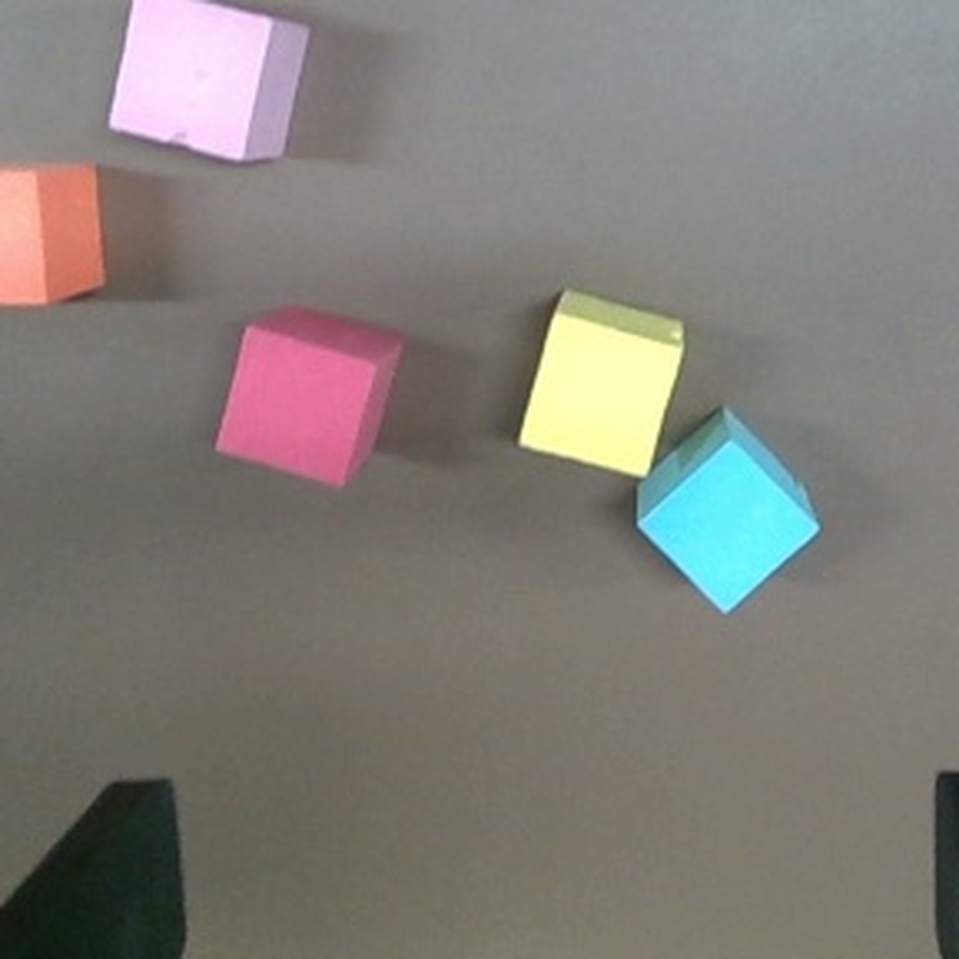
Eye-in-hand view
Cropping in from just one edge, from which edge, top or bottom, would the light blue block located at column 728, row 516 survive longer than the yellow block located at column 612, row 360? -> top
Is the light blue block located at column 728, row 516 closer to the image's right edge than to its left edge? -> yes
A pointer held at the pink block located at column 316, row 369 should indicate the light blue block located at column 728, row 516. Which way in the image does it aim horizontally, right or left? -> right
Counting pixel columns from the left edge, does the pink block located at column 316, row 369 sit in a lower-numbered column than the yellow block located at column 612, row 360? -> yes
